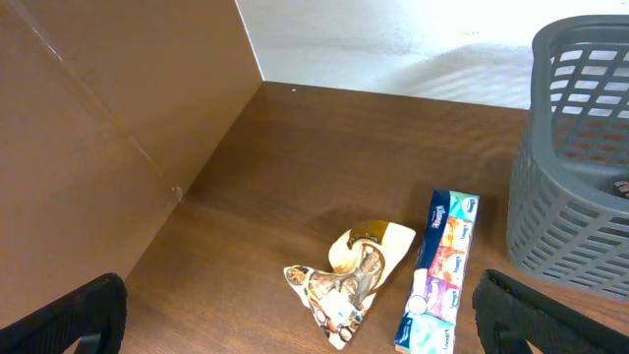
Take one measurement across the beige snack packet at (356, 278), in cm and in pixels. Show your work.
Physical size ≈ 19.5 cm
Edges: (311, 310), (412, 240)
Apparent size = √((412 − 311)² + (310 − 240)²) = 123 px
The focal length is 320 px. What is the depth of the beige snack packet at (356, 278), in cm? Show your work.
Depth = focal length × physical size / apparent size = 320 × 19.5 / 123 = 50.7 cm
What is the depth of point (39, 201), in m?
0.454
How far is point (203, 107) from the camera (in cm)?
72.5
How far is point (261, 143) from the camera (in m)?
0.777
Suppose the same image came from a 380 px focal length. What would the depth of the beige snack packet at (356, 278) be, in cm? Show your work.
Depth = focal length × physical size / apparent size = 380 × 19.5 / 123 = 60.2 cm
